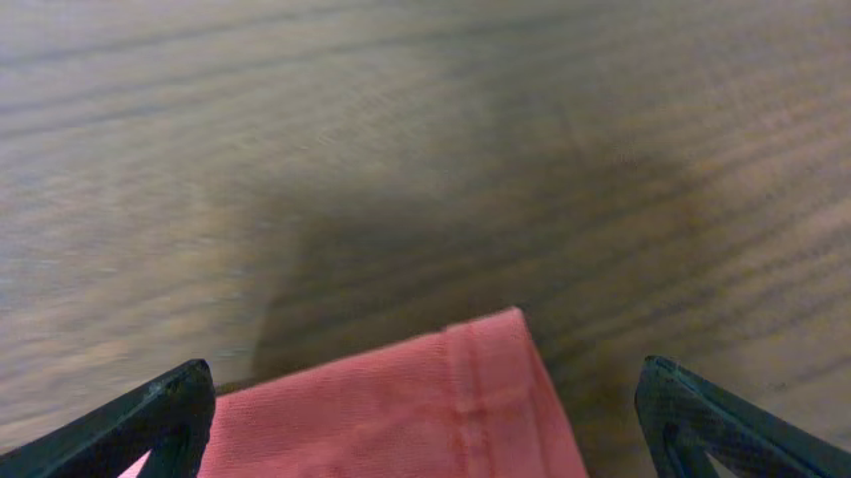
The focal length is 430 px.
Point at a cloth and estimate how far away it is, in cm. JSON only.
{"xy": [435, 406], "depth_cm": 10.7}
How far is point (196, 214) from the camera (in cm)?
12.7
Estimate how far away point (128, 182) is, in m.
0.132
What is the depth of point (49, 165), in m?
0.136
